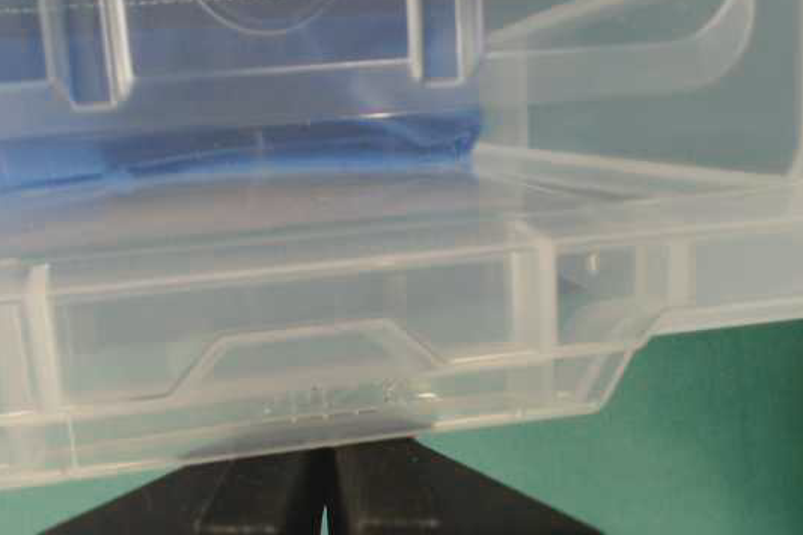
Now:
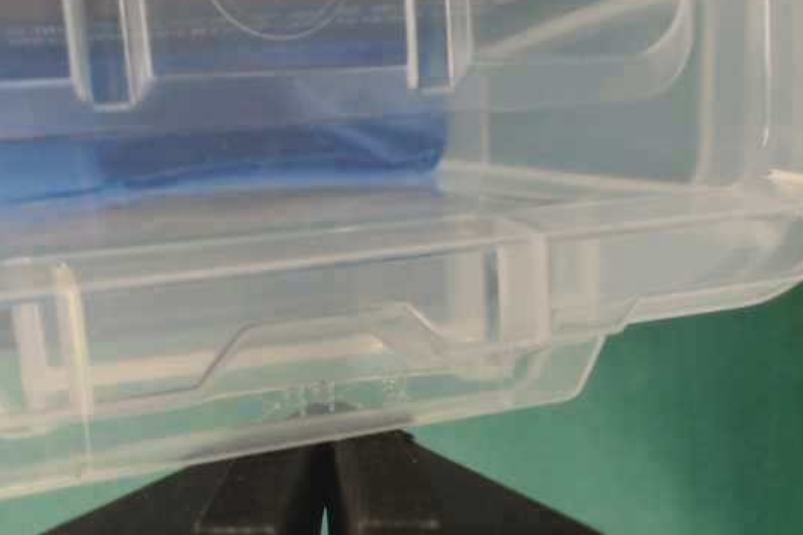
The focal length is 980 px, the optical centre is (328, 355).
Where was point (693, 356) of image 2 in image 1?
[746, 351]
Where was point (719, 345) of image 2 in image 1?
[774, 339]
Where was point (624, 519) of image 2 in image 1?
[670, 523]
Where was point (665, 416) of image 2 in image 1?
[715, 415]
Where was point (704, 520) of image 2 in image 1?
[754, 524]
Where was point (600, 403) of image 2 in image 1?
[646, 401]
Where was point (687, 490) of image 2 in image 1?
[737, 492]
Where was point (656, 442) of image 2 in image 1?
[705, 442]
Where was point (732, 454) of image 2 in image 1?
[786, 454]
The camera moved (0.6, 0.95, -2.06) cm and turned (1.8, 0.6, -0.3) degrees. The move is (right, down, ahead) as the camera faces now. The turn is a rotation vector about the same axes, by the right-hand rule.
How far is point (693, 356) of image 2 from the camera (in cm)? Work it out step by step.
In image 1: (746, 351)
Lens distortion: small
Without the rotation = (746, 351) rotated by (-1.8, -0.6, 0.3) degrees = (734, 384)
Disparity in x = 734 - 693 = 41 px
Pixels from centre = 734 - 328 = 406 px
Depth = (focal length · move right - pixels from centre · move ahead) / disparity = (980 · 0.6 - 406 · (-2.06)) / 41 = (588 - (-836.36)) / 41 = 1424.36 / 41 = 34.7 cm
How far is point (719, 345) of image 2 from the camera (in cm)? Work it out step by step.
In image 1: (774, 339)
Lens distortion: small
Without the rotation = (774, 339) rotated by (-1.8, -0.6, 0.3) degrees = (762, 372)
Disparity in x = 762 - 719 = 43 px
Pixels from centre = 762 - 328 = 434 px
Depth = (focal length · move right - pixels from centre · move ahead) / disparity = (980 · 0.6 - 434 · (-2.06)) / 43 = (588 - (-894.04)) / 43 = 1482.04 / 43 = 34.5 cm
